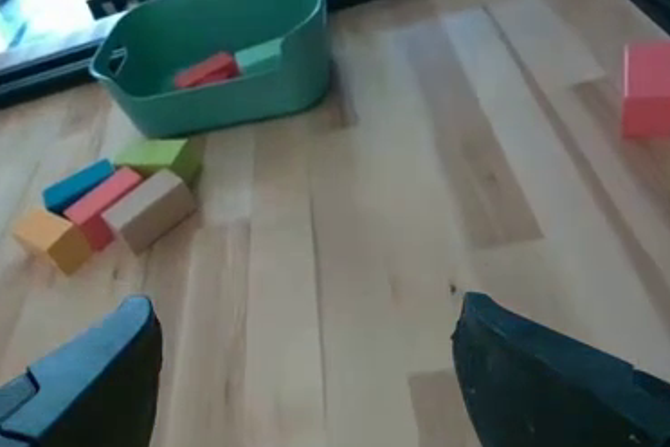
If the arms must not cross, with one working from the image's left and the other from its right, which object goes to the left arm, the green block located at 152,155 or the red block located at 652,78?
The green block.
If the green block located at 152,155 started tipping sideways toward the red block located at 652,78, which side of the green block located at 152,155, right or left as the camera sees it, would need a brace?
Right.
